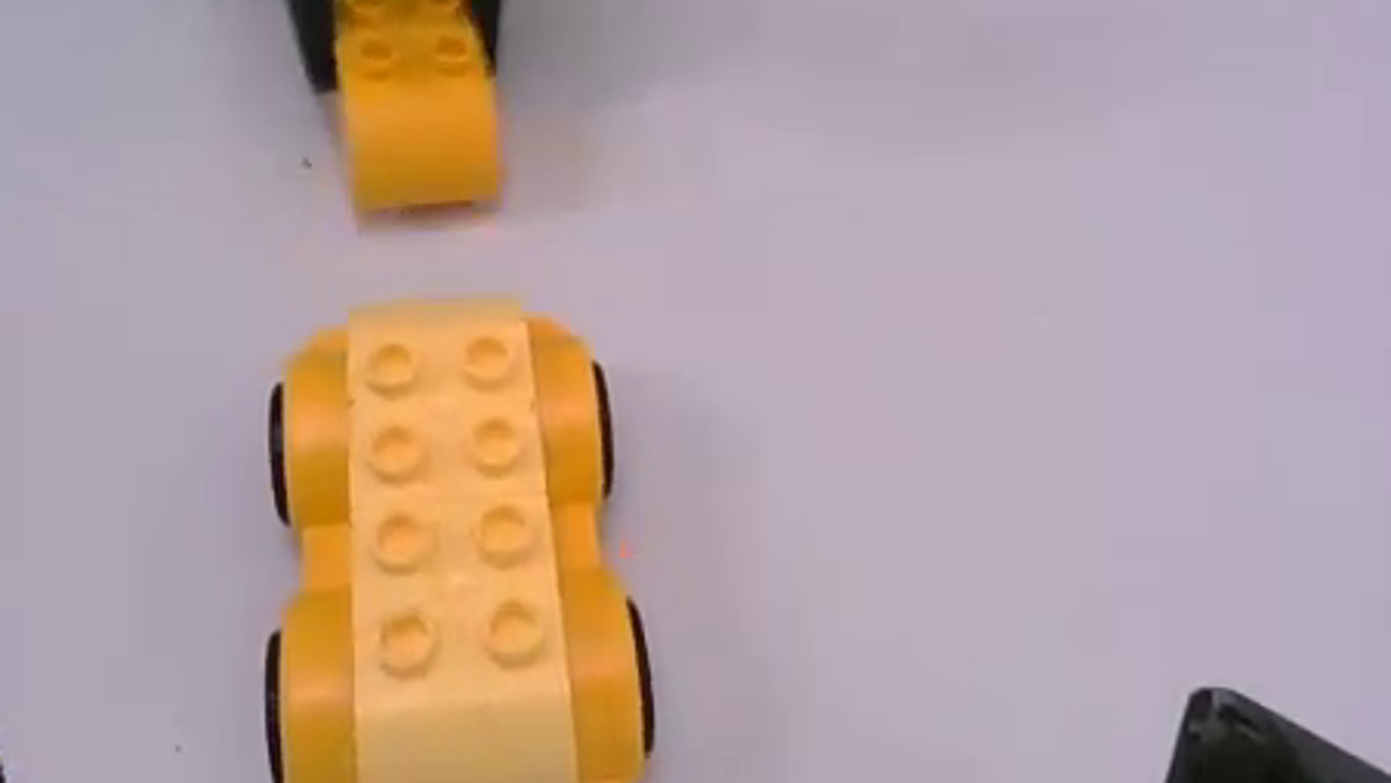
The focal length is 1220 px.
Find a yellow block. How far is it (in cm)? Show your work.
Pixel: (417, 94)
Edge pixels: (339, 98), (492, 84)
Size in pixels = √((492 − 339)² + (98 − 84)²) = 154 px
Real size ≈ 3.3 cm
Depth = focal length × real size / size in pixels = 1220 × 3.3 / 154 = 26.1 cm
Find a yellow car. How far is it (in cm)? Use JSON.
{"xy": [458, 688], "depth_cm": 17.7}
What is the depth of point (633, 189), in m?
0.284
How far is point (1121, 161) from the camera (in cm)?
30.0
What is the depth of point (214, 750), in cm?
20.7
